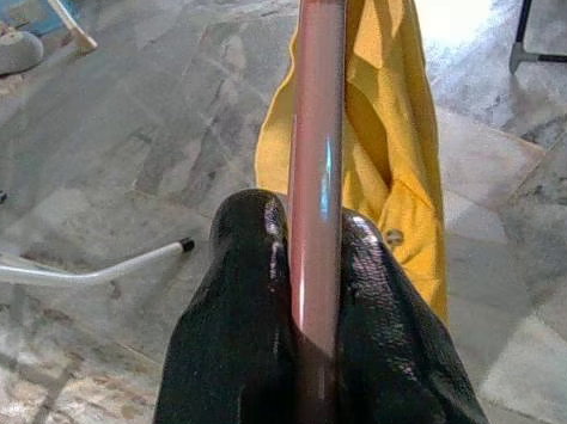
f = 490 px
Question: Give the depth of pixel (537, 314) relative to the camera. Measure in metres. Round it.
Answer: 0.81 metres

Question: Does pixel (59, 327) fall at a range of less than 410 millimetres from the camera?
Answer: No

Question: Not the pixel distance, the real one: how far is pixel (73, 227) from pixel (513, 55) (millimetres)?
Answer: 1124 millimetres

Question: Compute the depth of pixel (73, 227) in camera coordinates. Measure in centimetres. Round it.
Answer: 107 centimetres

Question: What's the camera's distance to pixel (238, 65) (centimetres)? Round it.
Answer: 138 centimetres

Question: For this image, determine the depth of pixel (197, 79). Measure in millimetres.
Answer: 1366 millimetres

